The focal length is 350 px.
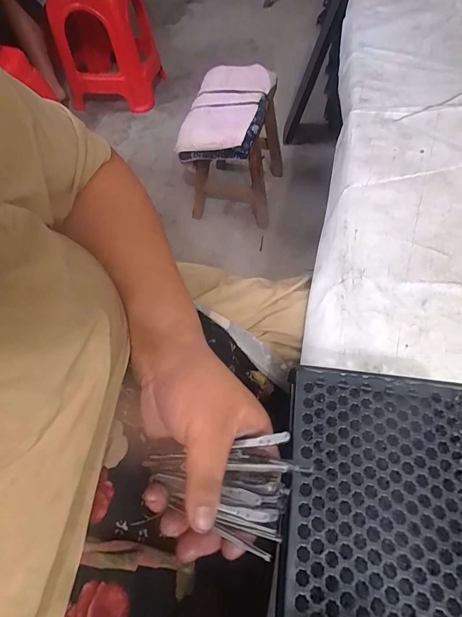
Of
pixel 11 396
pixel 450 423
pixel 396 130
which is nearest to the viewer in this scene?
pixel 11 396

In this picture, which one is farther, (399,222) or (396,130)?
(396,130)

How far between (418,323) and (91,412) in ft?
1.127

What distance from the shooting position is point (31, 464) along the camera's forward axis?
200mm

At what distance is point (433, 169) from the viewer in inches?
19.55

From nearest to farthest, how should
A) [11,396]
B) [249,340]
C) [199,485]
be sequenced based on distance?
[11,396], [199,485], [249,340]

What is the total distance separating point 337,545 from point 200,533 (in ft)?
0.298

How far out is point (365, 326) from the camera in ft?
1.269

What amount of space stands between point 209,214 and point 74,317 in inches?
40.72

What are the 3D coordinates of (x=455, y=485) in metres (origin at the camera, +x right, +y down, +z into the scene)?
(0.155, 0.121, 0.245)

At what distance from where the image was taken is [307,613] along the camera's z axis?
0.217 meters

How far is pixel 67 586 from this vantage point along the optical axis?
20.9 centimetres

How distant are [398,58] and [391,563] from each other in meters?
0.834

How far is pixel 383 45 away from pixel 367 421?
0.780 meters

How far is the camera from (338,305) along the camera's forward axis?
40.1cm

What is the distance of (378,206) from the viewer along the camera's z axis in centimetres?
47.0

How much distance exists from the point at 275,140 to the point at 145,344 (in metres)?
1.006

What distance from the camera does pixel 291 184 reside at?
128.9cm

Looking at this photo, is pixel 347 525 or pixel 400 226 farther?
pixel 400 226

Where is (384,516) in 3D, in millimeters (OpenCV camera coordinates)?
(102, 137, 238)

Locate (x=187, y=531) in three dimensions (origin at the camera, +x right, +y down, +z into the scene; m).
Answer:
(-0.025, 0.130, 0.213)

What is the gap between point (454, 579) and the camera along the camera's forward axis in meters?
0.220

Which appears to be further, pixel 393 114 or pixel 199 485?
pixel 393 114
